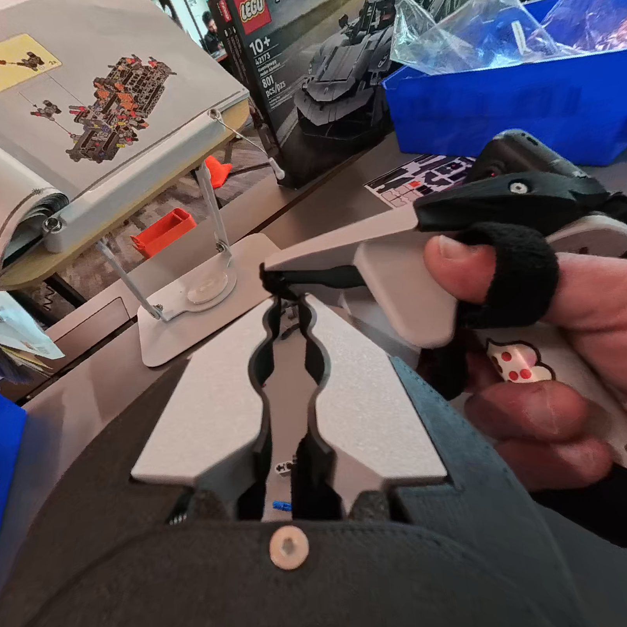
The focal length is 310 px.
Question: Give the 3D distance separating the blue bin at x=516, y=113 and the instruction booklet at x=79, y=89. (in cm) Format: JSON
Answer: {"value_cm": 44.6}

Question: Checking: how far is the surface at x=602, y=327 from my camera right now in cm? Format: JSON
Answer: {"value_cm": 10.9}

Question: How far away does the instruction booklet at x=79, y=89 sit from the point where this was shot in cm? Format: JSON
Answer: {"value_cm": 28.9}

